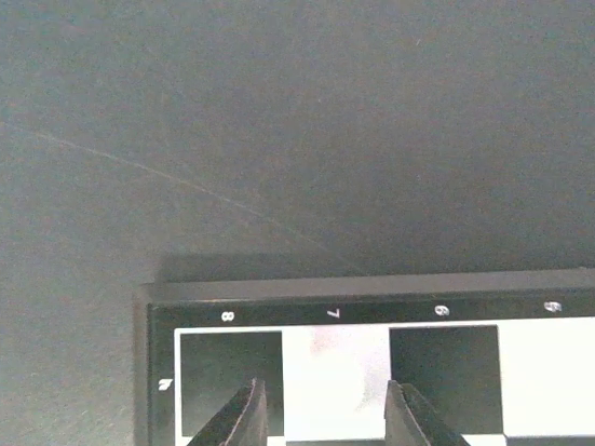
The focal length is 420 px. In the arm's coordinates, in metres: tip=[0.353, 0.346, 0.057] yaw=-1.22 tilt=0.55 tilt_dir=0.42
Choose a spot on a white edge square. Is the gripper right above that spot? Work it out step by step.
White edge square: at (336, 357)
Where the gripper would land: (329, 383)
Error right in the image: about 0.003 m
Error up in the image: about 0.008 m
Image right, in the arm's axes = (cos(yaw), sin(yaw)) = (cos(-1.22), sin(-1.22)) = (0.344, -0.939)
Image up, in the arm's axes = (-sin(yaw), cos(yaw)) = (0.939, 0.344)
Move = error right * image right + error up * image up = 0.003 * (0.344, -0.939) + 0.008 * (0.939, 0.344) = (0.009, 0.000) m
New position = tip + move = (0.353, 0.346) + (0.009, 0.000) = (0.362, 0.346) m
Length of the move = sqrt(0.009^2 + 0.000^2) = 0.009 m
Lined up (within 0.02 m)? 0.009 < 0.02, so yes
